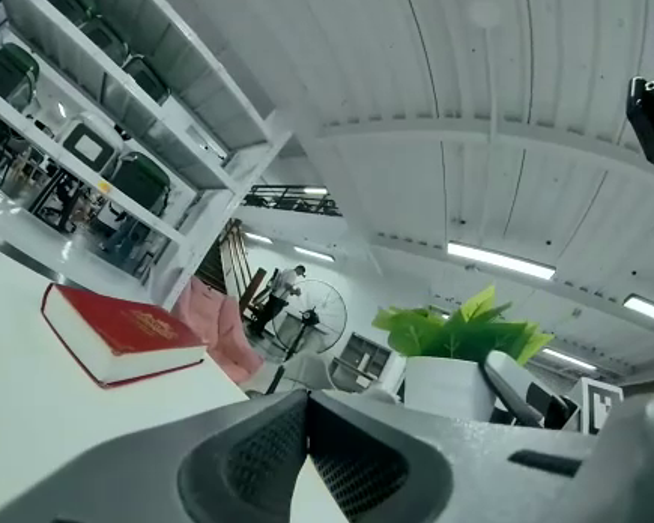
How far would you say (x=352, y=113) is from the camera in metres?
2.02

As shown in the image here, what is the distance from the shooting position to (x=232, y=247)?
4864 millimetres

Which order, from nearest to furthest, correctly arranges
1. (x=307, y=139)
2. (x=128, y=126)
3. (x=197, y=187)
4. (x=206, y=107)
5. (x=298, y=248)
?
(x=128, y=126) → (x=206, y=107) → (x=197, y=187) → (x=307, y=139) → (x=298, y=248)

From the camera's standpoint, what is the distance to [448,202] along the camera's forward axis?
2.40 m

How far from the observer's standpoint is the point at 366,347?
13.066 ft

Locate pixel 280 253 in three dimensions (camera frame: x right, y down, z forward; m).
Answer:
(-1.153, -0.216, 5.541)

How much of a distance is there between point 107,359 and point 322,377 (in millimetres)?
1671

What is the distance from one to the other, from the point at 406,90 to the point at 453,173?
0.91 meters

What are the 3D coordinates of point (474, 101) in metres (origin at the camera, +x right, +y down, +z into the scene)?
(1.110, -1.200, 1.375)

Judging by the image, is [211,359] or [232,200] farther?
[232,200]

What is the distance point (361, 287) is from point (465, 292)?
6.483 feet

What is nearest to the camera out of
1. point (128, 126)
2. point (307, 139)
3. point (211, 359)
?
point (211, 359)

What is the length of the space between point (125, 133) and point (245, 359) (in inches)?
69.04

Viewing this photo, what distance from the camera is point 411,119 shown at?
5.817ft

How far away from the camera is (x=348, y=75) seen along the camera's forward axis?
1.68 meters

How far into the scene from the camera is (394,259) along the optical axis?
414.2 centimetres

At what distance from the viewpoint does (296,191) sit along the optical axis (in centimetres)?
550.2

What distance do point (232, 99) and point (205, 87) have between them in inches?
8.09

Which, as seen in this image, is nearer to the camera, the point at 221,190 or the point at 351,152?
the point at 221,190

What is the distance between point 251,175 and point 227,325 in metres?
1.14

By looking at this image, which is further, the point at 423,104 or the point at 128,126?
the point at 423,104

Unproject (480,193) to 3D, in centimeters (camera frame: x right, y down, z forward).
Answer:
(154.3, -70.3, 205.7)

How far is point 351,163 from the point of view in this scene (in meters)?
2.66
